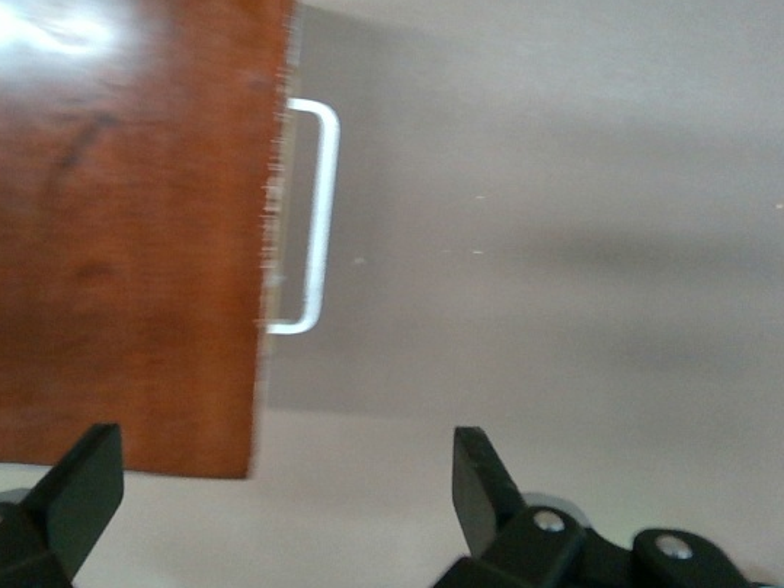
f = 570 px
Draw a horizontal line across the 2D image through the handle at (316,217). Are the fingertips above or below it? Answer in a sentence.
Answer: The fingertips appear below the handle at (316,217) in the 2D image.
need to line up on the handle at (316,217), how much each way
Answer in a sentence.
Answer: Slide 0.00 m to the right and 0.05 m up.
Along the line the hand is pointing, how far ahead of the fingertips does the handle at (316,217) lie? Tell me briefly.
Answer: Looks like 0.39 m.
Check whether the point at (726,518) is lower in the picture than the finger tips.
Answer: Yes.
